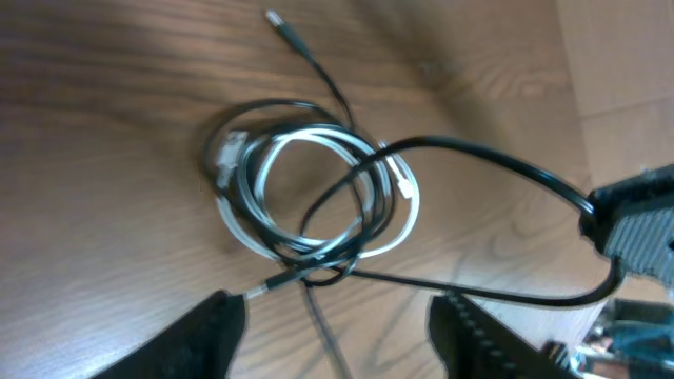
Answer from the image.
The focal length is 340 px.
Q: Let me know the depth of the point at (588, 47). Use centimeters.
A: around 70.3 cm
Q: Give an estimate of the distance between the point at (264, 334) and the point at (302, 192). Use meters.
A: around 0.109 m
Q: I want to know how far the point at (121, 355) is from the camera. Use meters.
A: around 0.189 m
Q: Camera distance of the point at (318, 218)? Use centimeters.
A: around 28.2 cm
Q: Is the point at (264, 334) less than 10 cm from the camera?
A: no
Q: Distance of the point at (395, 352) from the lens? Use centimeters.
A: around 32.2 cm
